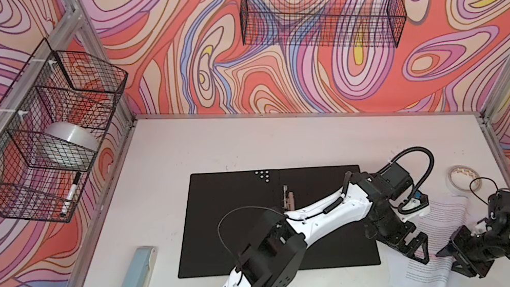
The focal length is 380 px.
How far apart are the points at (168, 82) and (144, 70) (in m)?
0.075
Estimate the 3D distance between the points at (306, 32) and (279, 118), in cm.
31.0
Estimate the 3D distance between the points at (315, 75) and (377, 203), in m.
0.566
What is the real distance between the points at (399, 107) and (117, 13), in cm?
90.1
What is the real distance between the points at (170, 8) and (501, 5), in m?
0.883
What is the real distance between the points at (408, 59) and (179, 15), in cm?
67.2
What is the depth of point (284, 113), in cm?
127.4
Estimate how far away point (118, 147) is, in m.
1.207
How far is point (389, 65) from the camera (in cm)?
115.5
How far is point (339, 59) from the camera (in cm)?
113.7
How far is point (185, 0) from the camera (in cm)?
98.0
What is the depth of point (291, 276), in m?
0.649
